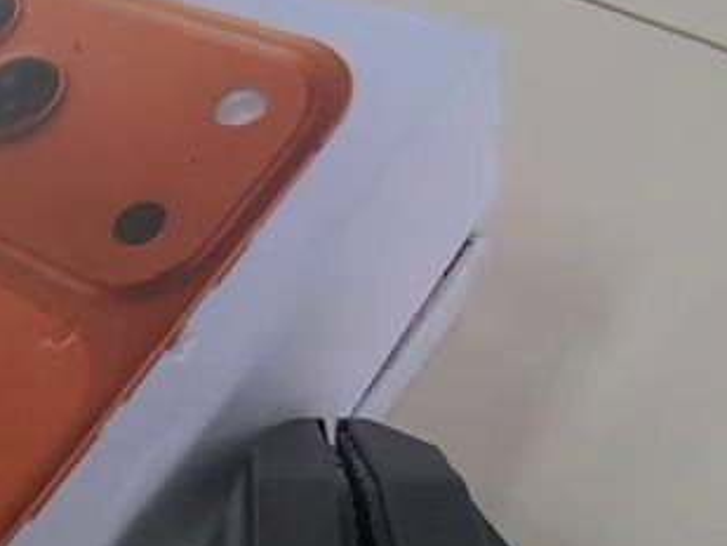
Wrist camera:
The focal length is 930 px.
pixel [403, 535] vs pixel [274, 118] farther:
pixel [274, 118]
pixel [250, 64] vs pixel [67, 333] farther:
pixel [250, 64]
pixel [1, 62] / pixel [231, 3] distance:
3.2 cm
